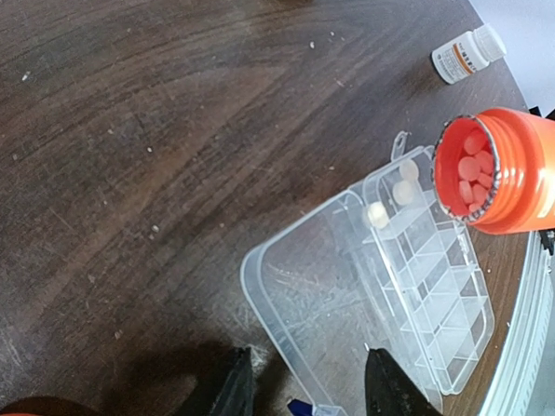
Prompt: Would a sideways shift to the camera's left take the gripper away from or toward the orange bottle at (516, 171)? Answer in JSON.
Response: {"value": "away from"}

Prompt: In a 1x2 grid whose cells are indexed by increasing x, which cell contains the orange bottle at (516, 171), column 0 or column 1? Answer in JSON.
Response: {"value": "column 1"}

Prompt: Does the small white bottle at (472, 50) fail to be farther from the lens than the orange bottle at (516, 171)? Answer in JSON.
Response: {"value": "no"}

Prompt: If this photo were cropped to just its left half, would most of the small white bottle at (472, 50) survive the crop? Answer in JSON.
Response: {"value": "no"}

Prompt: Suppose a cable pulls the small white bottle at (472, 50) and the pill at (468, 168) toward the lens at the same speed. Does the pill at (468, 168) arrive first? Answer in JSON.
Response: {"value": "yes"}

